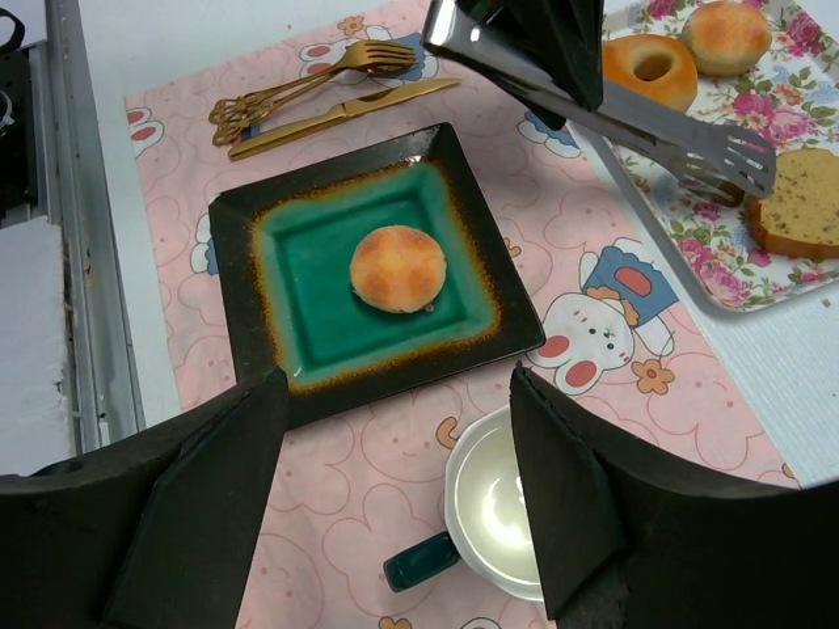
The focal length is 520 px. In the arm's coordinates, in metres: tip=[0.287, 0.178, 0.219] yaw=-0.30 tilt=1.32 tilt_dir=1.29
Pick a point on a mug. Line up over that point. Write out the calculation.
Mug: pixel (488, 439)
Where the gripper would land: (433, 476)
Gap right in the picture ≈ 0.032 m
Gap up in the picture ≈ 0.005 m
Picture right, in the arm's axes = (cos(yaw), sin(yaw)) = (cos(-0.30), sin(-0.30)) = (0.955, -0.296)
Picture up, in the arm's axes = (-sin(yaw), cos(yaw)) = (0.296, 0.955)
Move = gap right · picture right + gap up · picture up = 0.032 · (0.955, -0.296) + 0.005 · (0.296, 0.955) = (0.032, -0.005) m
Goal = tip + move = (0.287, 0.178) + (0.032, -0.005) = (0.319, 0.173) m
Distance to move = √(0.032² + (-0.005)²) = 0.032 m
Lined up already (within 0.02 m)? 0.032 ≥ 0.02, so no
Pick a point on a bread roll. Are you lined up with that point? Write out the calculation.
Bread roll: pixel (397, 267)
Where the gripper would land: (433, 476)
Gap right in the picture ≈ -0.021 m
Gap up in the picture ≈ 0.130 m
Picture right, in the arm's axes = (cos(yaw), sin(yaw)) = (cos(-0.30), sin(-0.30)) = (0.955, -0.296)
Picture up, in the arm's axes = (-sin(yaw), cos(yaw)) = (0.296, 0.955)
Move = gap right · picture right + gap up · picture up = -0.021 · (0.955, -0.296) + 0.130 · (0.296, 0.955) = (0.018, 0.130) m
Goal = tip + move = (0.287, 0.178) + (0.018, 0.130) = (0.305, 0.308) m
Distance to move = √(0.018² + 0.130²) = 0.131 m
Lined up (within 0.02 m)? 0.131 ≥ 0.02, so no
